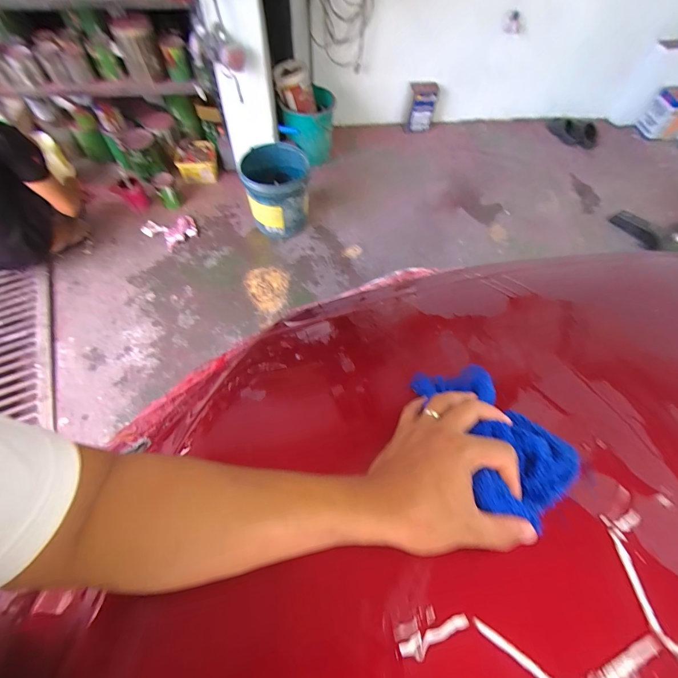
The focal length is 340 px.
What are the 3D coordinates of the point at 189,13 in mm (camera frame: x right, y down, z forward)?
(-792, -1725, 1815)

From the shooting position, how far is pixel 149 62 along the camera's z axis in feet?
6.352

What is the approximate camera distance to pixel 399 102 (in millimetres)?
2359

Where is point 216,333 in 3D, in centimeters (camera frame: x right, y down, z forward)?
(-53.1, -2.6, 148.3)

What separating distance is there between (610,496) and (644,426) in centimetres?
10.5

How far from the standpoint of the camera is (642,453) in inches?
13.62

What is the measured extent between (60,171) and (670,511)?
2.617 m

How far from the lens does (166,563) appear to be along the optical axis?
0.253 meters

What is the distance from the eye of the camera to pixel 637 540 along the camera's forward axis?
0.293m

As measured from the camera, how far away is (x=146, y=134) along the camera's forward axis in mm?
2089

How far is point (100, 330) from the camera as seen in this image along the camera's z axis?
1.556 meters

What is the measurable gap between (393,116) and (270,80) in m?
1.034

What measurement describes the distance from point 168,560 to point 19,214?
1788mm

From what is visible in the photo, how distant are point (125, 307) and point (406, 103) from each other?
7.226 feet

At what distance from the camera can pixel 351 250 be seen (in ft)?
5.555

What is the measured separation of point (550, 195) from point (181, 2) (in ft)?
7.352

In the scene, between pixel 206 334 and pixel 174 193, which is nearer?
pixel 206 334

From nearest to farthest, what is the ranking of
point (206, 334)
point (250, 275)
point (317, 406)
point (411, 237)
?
point (317, 406) < point (206, 334) < point (250, 275) < point (411, 237)

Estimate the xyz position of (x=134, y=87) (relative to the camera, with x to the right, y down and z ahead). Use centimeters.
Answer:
(-114.7, -141.2, 191.7)

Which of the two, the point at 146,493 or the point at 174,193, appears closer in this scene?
the point at 146,493

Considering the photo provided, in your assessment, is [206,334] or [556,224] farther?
[556,224]

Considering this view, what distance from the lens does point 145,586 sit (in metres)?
0.258

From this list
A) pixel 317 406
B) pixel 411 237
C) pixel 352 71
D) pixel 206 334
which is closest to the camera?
pixel 317 406
